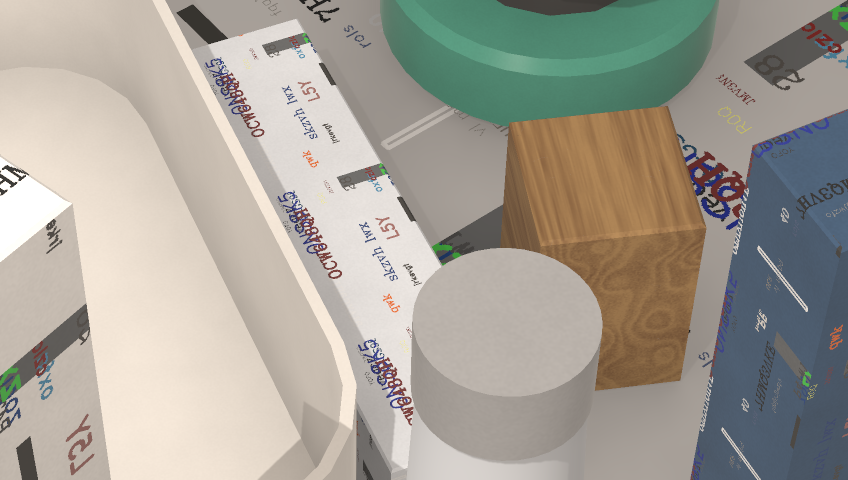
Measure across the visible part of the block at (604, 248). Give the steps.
True span ≈ 8.8 cm
Endpoints: (590, 114), (619, 387)
Span in pixels = √((619 − 590)² + (387 − 114)²) = 275 px
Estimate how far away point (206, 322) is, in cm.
75.0
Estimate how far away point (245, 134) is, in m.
0.75
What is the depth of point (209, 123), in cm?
71.0
